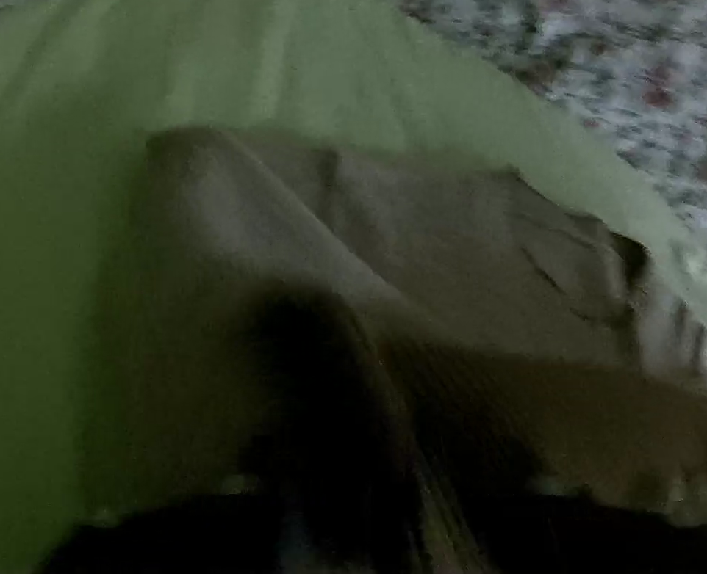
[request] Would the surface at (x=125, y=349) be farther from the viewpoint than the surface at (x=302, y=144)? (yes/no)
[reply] No.
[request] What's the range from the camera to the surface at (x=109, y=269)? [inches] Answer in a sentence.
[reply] It's roughly 5.5 inches from the lens.
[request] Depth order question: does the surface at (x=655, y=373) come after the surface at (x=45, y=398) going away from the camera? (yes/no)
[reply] Yes.
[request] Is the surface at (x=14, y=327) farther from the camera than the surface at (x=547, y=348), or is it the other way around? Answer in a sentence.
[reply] That would be the surface at (x=547, y=348).
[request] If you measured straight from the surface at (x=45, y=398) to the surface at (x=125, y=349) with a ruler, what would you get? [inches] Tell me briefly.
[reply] Best guess: 1.2 inches.
